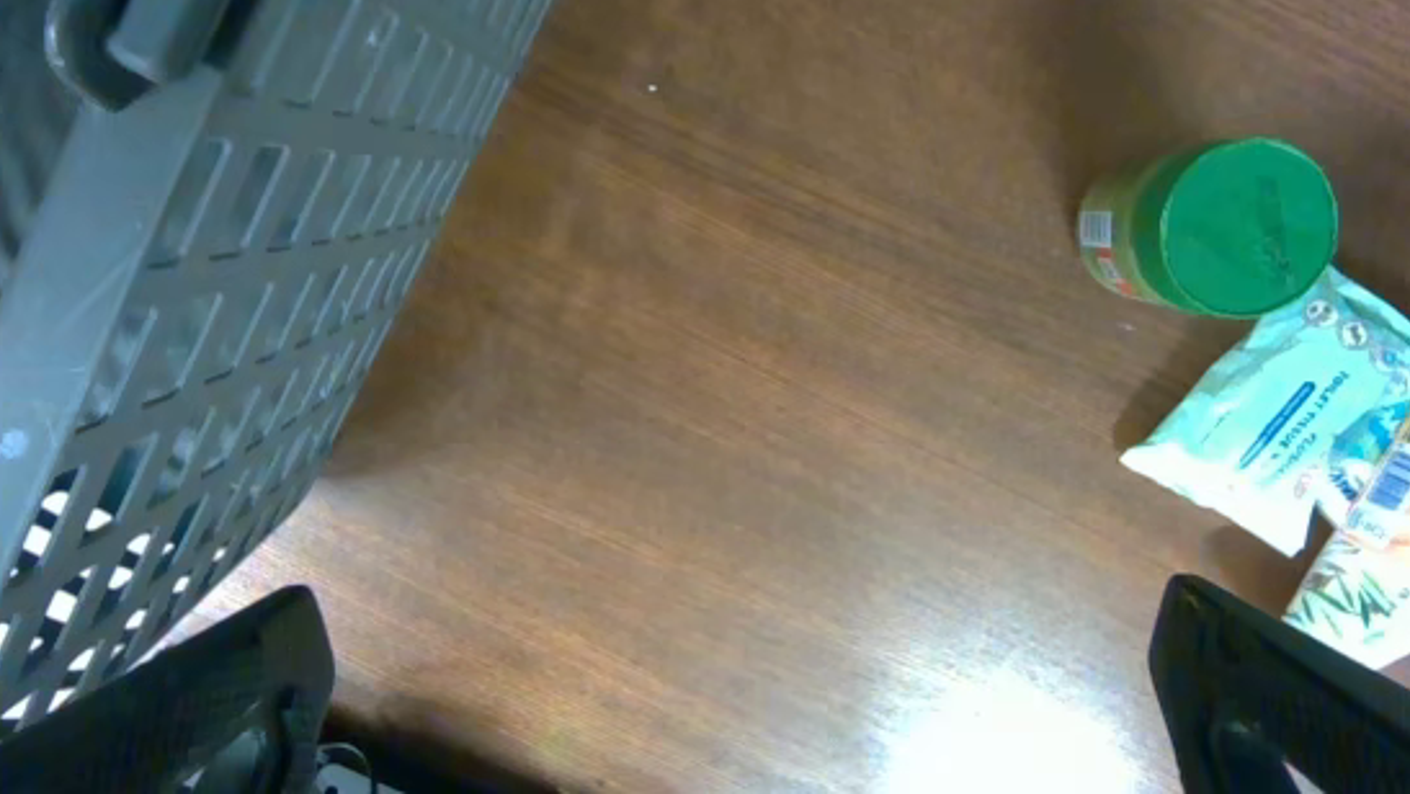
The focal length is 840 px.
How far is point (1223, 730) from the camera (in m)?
0.081
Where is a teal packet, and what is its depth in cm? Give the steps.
Position in the image: (1331, 359)
Opposite edges: (1207, 506), (1399, 312)
Span in the image = √((1399 - 1207)² + (506 - 312)²) = 273 px
True span ≈ 11.7 cm
Distance from the camera = focal length · true span / span in the image = 840 · 11.7 / 273 = 36.0 cm
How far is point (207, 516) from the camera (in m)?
0.260
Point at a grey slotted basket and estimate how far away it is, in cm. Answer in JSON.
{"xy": [248, 197], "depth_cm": 17.5}
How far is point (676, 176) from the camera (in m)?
0.382
